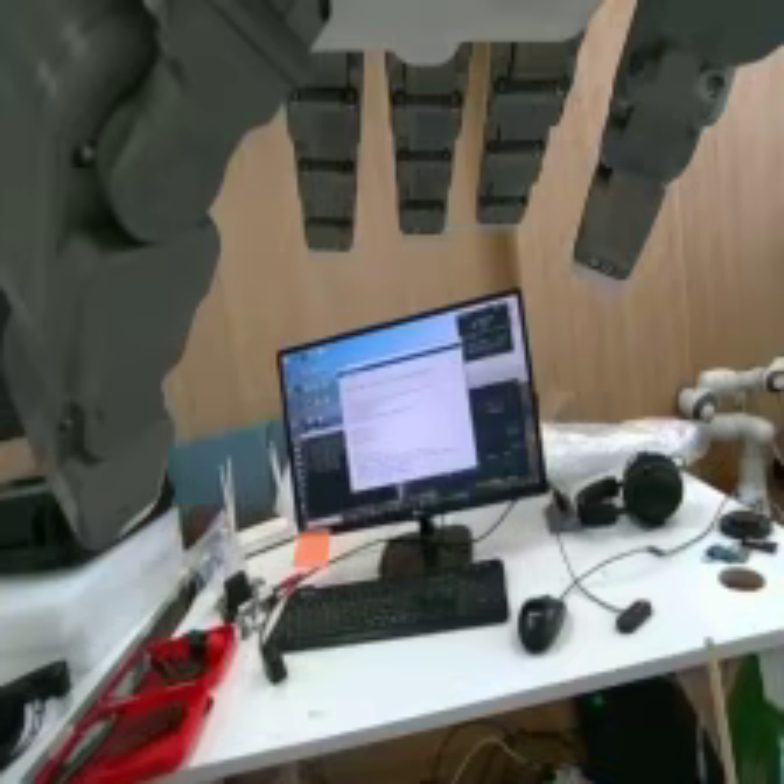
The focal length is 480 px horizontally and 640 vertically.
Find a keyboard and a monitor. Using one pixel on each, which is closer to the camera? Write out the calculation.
Keyboard: at (474, 593), depth ≈ 85.7 cm
Monitor: at (421, 418), depth ≈ 101.9 cm
Depths: 85.7 < 101.9
Closer to the camera: keyboard
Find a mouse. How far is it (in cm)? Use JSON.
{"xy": [540, 621], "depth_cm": 72.2}
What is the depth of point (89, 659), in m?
0.942
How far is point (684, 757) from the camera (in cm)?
84.7
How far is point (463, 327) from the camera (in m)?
1.007
